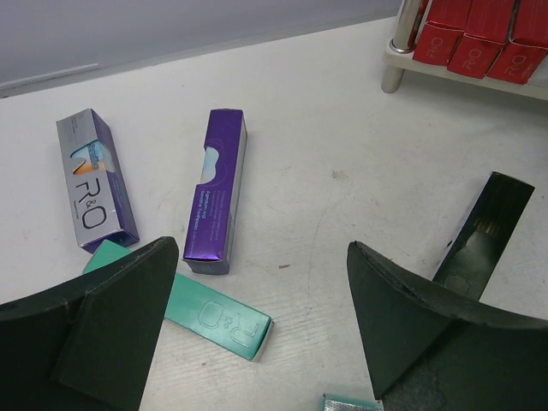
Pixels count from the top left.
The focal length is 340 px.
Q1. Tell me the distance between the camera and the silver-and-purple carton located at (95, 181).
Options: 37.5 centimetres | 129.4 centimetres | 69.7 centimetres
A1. 37.5 centimetres

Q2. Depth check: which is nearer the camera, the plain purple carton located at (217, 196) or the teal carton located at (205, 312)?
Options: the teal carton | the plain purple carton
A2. the teal carton

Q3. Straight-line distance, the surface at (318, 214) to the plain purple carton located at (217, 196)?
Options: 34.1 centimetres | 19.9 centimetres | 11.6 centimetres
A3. 11.6 centimetres

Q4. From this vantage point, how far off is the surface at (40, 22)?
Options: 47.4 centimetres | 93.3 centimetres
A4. 47.4 centimetres

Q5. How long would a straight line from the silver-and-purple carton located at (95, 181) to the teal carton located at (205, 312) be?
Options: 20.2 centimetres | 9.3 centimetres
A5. 20.2 centimetres

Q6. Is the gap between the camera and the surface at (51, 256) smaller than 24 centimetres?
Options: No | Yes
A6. No

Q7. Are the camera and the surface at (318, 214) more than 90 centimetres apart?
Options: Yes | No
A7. No

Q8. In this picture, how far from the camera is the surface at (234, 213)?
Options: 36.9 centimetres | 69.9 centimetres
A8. 36.9 centimetres

